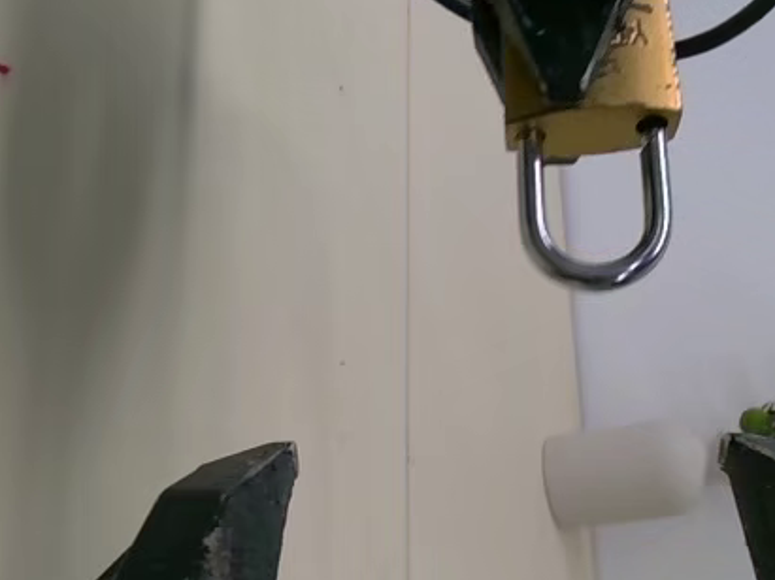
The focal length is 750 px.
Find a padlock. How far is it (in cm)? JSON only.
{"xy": [630, 108], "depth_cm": 10.4}
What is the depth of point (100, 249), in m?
0.196
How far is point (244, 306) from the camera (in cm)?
24.8
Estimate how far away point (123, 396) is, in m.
0.192
